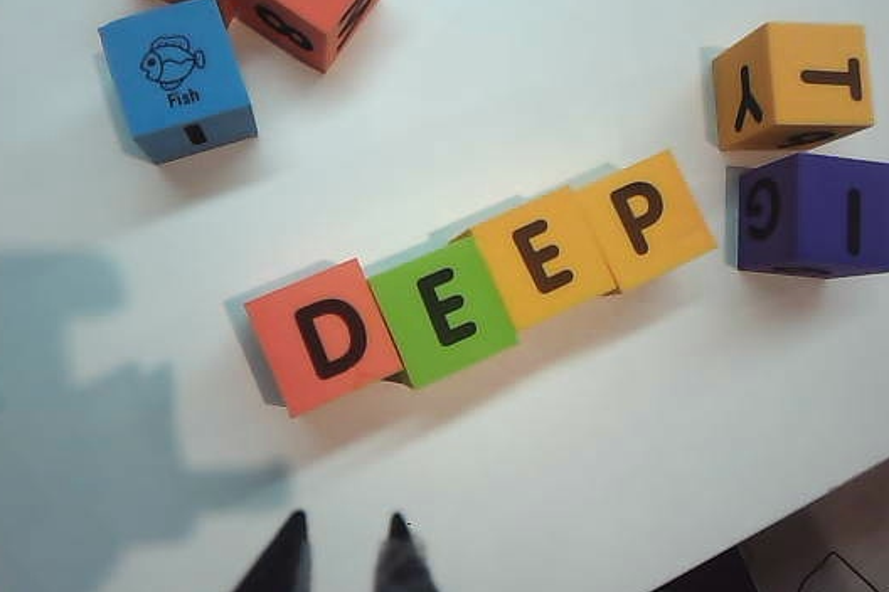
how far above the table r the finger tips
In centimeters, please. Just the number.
26.8

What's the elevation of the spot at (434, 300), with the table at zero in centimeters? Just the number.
5.0

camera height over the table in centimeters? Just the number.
36.7

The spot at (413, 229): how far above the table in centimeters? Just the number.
0.0

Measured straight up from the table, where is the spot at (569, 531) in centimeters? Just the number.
0.0

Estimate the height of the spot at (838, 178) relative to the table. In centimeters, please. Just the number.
5.0

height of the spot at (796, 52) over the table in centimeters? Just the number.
5.0

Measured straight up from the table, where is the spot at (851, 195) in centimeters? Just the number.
5.0

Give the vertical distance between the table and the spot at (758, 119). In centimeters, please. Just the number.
3.6

